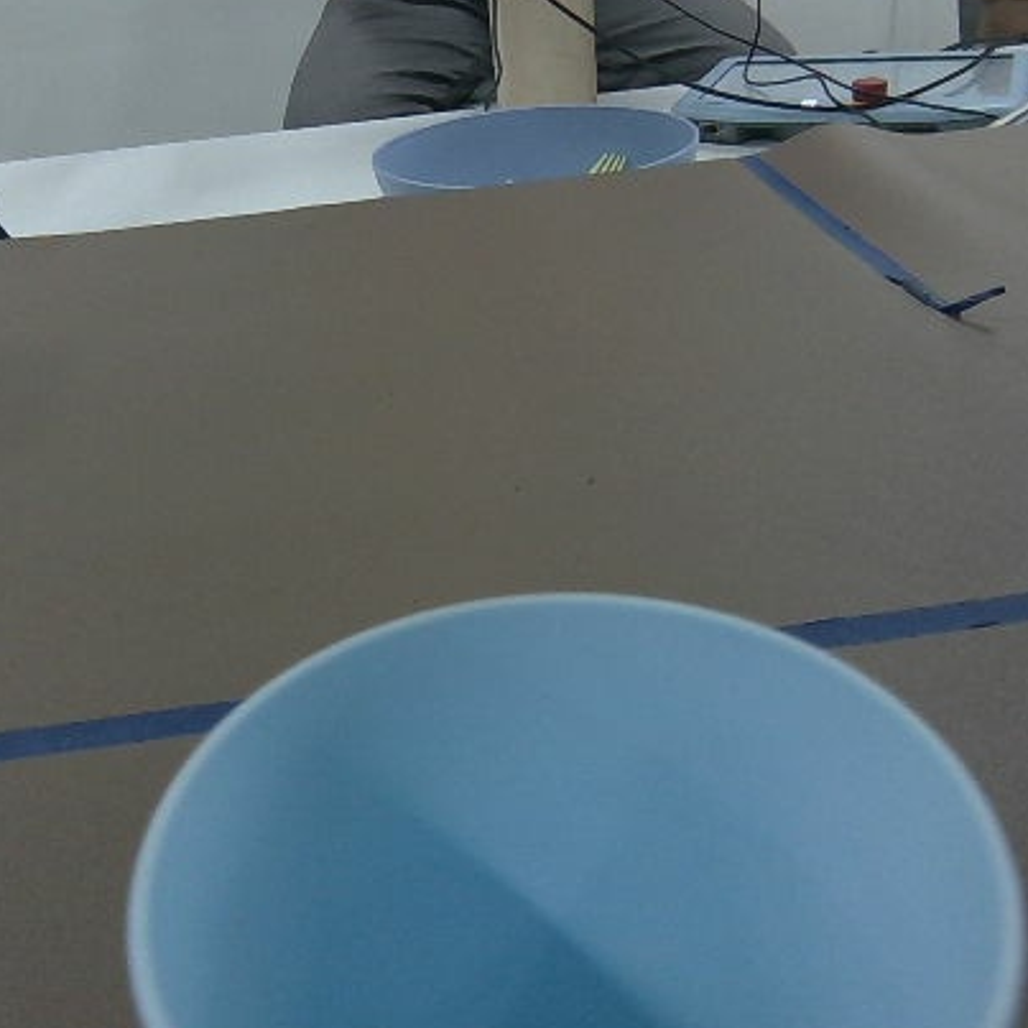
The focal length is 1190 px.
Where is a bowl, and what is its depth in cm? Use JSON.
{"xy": [529, 141], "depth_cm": 79.1}
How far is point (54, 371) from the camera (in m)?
0.453
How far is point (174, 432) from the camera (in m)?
0.396
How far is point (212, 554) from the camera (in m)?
0.326
